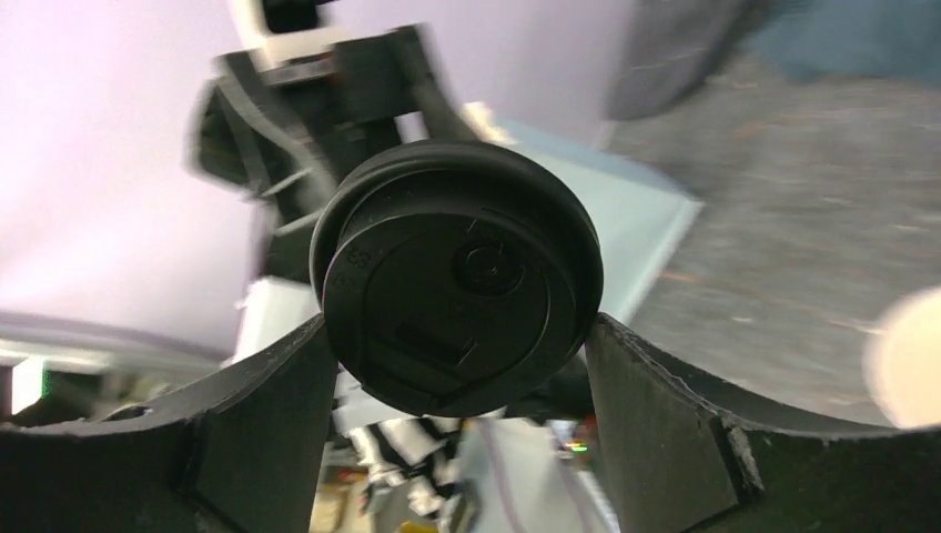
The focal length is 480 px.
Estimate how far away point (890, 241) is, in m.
0.36
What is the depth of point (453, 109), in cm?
25.9
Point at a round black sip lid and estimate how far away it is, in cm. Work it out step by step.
Position in the image: (455, 252)
Edges: (324, 314), (595, 234)
Apparent span = sqrt((595 - 324)^2 + (314 - 234)^2) = 283 px
Real span ≈ 7.6 cm
Depth = focal length * real span / apparent span = 480 * 7.6 / 283 = 12.9 cm
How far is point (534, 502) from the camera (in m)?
0.72
